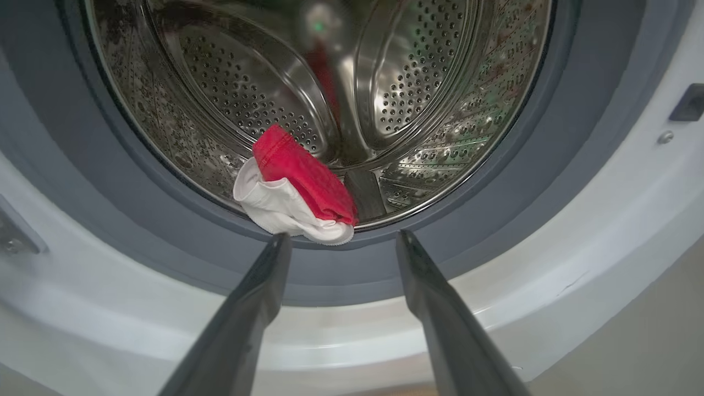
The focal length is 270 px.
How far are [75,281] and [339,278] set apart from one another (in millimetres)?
188

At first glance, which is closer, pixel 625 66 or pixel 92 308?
pixel 625 66

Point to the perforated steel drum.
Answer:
(407, 83)

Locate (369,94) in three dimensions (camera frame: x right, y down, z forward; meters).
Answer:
(0.029, -0.188, 0.432)

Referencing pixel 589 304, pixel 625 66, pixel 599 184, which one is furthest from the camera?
pixel 589 304

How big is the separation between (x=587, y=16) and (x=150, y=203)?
10.93 inches

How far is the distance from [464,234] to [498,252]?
28 mm

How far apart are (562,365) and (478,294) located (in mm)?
212

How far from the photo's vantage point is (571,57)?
153 mm

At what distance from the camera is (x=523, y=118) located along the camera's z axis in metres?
0.20

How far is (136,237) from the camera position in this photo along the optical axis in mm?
156

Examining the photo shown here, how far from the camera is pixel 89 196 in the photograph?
13.2cm

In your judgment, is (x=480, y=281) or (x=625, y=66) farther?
(x=480, y=281)

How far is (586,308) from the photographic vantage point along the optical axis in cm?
25.2

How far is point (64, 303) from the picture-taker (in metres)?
0.17

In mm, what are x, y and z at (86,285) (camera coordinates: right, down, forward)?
(-182, 51, 176)

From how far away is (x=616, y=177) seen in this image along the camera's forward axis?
177mm

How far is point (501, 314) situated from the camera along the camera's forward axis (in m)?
0.26
